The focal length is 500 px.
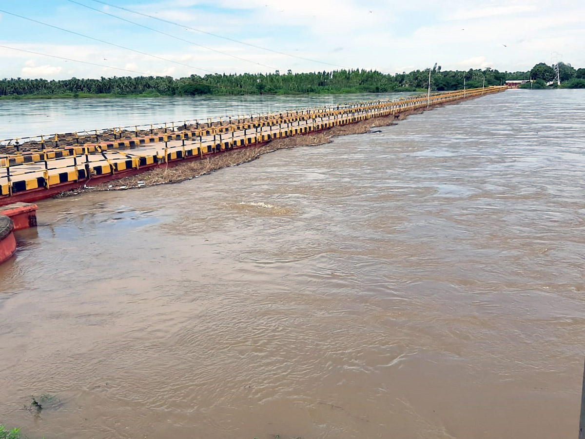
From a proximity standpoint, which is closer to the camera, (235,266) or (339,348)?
(339,348)

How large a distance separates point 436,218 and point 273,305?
4.80 meters

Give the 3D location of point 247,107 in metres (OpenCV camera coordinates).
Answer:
(-5.35, -13.41, 59.97)

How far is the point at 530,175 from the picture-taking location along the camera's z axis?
1413 cm

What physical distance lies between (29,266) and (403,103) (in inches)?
1944

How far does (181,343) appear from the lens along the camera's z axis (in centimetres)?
499

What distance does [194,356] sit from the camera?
4754mm

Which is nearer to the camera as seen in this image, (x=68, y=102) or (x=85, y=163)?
(x=85, y=163)

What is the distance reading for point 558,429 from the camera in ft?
12.3

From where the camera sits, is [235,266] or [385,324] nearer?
[385,324]

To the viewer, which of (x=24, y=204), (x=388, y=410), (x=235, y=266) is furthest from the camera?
(x=24, y=204)

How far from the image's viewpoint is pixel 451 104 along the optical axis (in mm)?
64688

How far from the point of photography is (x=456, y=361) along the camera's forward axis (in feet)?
15.0

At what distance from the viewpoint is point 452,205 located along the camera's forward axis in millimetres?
10531

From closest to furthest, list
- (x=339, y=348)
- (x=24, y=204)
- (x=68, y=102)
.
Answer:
(x=339, y=348) → (x=24, y=204) → (x=68, y=102)

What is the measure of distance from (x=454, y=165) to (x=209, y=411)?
13.9 metres

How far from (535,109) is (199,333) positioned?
179 ft

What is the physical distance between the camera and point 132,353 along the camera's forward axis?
480 cm

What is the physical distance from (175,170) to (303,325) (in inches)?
422

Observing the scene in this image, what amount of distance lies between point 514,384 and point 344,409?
150 cm

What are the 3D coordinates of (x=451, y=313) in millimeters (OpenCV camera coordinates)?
(1750, 1035, 5516)

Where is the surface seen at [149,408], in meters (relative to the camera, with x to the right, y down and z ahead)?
(-1.15, 1.51, 4.00)

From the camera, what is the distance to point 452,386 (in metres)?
4.21
